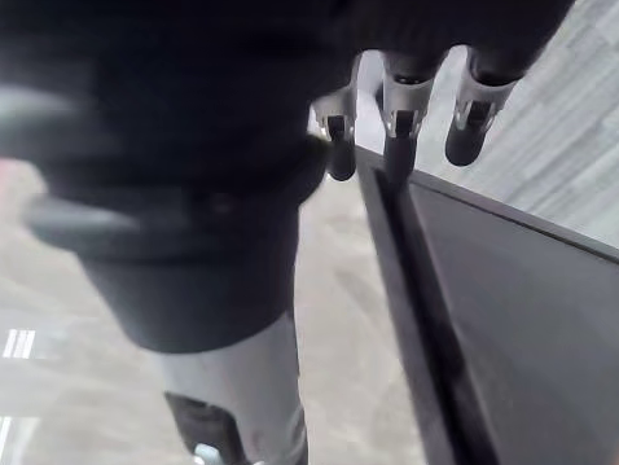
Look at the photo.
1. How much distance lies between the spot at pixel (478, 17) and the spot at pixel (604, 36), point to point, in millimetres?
About 1021 mm.
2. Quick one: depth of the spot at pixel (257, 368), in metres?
About 0.064 m.
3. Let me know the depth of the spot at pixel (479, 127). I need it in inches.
About 5.7 in.
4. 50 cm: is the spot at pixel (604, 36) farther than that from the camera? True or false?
True.
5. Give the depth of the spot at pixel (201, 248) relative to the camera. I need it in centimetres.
About 5.1 cm.
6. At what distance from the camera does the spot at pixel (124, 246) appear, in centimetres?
About 5.0 cm.
